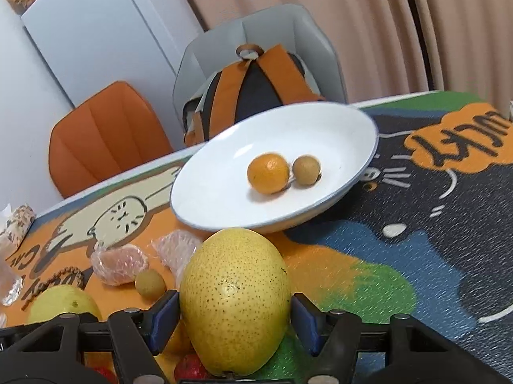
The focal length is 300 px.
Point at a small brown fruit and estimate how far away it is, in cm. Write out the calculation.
Location: (306, 170)
Edges: (306, 155), (306, 187)
Size in the image = 187 - 155 = 32 px
True size ≈ 2.8 cm
Distance from the camera = focal length * true size / size in the image = 300 * 2.8 / 32 = 26.2 cm
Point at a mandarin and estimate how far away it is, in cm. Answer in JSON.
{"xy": [268, 173], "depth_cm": 25.7}
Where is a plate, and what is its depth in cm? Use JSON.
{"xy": [212, 186], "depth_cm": 31.4}
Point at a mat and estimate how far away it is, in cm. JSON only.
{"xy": [428, 249], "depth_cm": 17.1}
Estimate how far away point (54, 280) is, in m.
0.359
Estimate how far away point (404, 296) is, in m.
0.157
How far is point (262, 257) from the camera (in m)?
0.132
